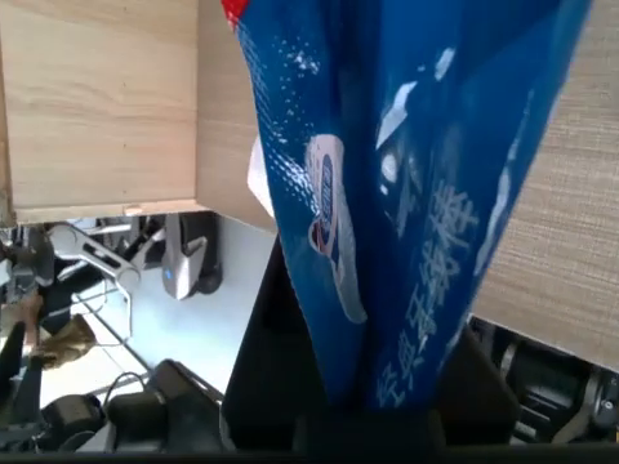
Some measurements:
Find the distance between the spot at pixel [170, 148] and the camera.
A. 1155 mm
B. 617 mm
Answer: B.
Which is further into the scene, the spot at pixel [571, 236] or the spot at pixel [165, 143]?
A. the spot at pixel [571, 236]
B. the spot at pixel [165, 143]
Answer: B.
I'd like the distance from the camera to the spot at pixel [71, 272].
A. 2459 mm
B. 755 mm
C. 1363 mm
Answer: A.
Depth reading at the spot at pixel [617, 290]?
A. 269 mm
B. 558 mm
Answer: A.
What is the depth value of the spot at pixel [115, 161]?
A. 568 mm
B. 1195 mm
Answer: A.
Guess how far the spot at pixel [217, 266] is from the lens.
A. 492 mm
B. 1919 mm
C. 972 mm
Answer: B.
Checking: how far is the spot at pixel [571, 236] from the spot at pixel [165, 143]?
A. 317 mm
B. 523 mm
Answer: B.
